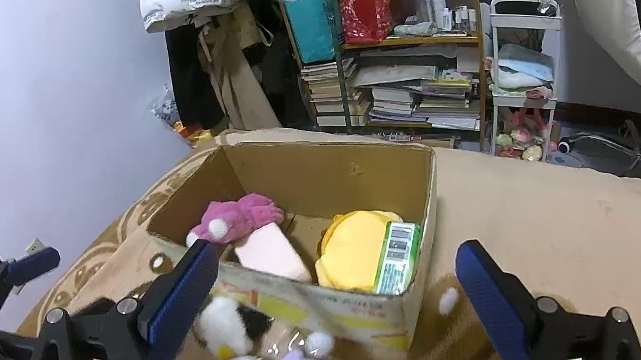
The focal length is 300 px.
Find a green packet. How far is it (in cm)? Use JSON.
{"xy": [397, 256], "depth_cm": 20.7}
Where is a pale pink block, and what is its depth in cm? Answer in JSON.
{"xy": [272, 256], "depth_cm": 25.9}
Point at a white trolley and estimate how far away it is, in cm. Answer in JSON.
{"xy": [525, 70], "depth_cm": 69.1}
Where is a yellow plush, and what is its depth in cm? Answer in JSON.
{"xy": [356, 251], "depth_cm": 25.7}
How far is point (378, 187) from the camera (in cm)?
29.7
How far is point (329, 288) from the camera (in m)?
0.166
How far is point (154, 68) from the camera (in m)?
1.101
